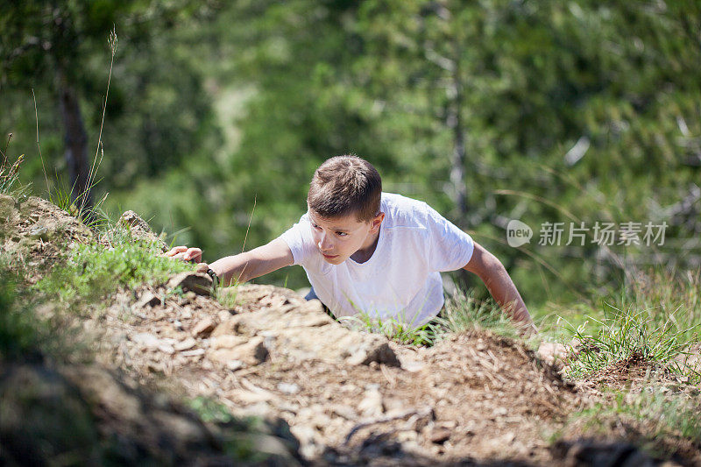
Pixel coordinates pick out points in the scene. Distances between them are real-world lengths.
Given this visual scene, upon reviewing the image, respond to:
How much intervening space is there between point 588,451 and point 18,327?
1.70 m

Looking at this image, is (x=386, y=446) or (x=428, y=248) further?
(x=428, y=248)

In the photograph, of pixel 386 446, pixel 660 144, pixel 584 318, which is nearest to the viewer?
pixel 386 446

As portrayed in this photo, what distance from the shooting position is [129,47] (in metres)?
7.24

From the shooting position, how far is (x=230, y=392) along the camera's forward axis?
226cm

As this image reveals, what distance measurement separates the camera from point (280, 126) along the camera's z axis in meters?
14.0

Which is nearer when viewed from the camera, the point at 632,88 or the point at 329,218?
the point at 329,218

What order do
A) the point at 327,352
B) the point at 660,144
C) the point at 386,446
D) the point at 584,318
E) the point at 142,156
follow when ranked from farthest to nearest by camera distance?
the point at 142,156 → the point at 660,144 → the point at 584,318 → the point at 327,352 → the point at 386,446

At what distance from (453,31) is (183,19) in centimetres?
530

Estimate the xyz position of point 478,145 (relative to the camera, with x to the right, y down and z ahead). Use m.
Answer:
(2.39, -1.63, 12.11)

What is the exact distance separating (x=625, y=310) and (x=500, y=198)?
9.16 m

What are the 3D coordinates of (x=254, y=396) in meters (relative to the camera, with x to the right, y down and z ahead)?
(-0.33, 0.56, 2.24)

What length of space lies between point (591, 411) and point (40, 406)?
1.86 metres

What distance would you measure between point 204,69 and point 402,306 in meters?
17.2

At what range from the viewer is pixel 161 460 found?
1.61 meters

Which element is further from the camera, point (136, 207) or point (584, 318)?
point (136, 207)

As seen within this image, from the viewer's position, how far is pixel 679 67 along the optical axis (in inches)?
380

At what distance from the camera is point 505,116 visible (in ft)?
40.1

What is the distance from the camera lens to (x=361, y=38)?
48.6 feet

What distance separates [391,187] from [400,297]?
7850 mm

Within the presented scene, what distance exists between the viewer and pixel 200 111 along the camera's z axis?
1533 cm

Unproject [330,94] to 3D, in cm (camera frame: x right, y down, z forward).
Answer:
(-38, -269, 1253)

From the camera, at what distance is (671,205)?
970 centimetres
